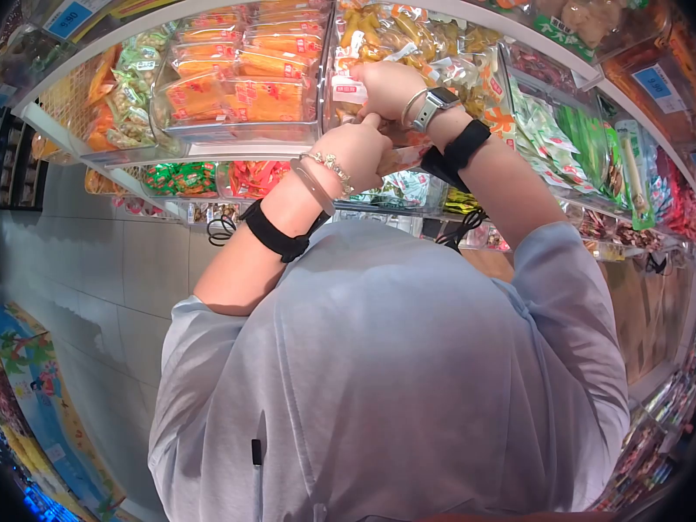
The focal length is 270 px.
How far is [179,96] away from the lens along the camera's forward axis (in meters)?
0.259

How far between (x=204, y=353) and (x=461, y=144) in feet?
1.017

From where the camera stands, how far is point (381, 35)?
0.262 meters

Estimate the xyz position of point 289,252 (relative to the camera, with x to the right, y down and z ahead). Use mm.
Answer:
(-57, -8, 260)

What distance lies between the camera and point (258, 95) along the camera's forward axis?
0.263m

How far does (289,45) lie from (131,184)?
0.571 metres

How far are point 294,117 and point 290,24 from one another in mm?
147

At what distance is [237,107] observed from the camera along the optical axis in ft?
0.920

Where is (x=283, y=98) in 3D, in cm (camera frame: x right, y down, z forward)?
(-7.6, -19.0, 26.5)

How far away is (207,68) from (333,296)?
12.97 inches

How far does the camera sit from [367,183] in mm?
256

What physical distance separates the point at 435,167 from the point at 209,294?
28.3 cm

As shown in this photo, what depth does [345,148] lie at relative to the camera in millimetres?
229

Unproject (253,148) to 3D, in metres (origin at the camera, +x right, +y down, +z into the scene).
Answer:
(-0.165, -0.194, 0.415)

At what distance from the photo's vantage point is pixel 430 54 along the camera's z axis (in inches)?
10.41

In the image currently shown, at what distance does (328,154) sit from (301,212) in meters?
0.057

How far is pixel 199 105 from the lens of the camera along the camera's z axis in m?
0.285

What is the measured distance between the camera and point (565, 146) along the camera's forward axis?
1.100 ft
